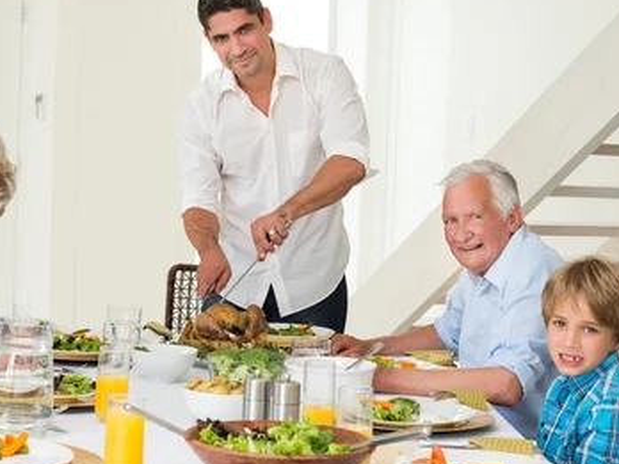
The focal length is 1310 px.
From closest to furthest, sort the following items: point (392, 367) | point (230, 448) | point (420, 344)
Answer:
1. point (230, 448)
2. point (392, 367)
3. point (420, 344)

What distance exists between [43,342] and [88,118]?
4.78 metres

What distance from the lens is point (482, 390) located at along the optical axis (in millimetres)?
2585

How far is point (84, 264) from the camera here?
22.0 ft

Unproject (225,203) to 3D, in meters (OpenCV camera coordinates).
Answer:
(-0.25, -0.09, 3.93)

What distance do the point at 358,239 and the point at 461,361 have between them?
4.69m

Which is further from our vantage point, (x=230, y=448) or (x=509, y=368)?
(x=509, y=368)

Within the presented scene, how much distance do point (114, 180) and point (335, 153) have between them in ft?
10.5

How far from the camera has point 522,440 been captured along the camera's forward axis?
208cm

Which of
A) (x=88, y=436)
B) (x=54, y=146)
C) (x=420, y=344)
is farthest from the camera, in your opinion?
(x=54, y=146)

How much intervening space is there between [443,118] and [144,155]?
1.67 m

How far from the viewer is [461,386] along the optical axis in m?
2.58

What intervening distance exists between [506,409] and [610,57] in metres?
1.96

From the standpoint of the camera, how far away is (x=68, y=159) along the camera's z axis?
6633 mm

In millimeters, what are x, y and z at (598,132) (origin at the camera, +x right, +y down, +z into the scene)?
(962, -332, 4441)

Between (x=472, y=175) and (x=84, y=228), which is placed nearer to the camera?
(x=472, y=175)

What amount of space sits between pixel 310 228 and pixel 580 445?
169 centimetres

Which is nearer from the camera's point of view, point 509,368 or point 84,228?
point 509,368

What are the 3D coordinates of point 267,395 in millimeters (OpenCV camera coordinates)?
(-64, 252, 2020)

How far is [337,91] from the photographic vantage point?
3.84 m

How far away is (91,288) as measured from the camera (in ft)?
22.0

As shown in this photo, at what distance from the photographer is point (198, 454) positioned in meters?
1.68

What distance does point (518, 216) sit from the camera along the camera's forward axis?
3.10 metres
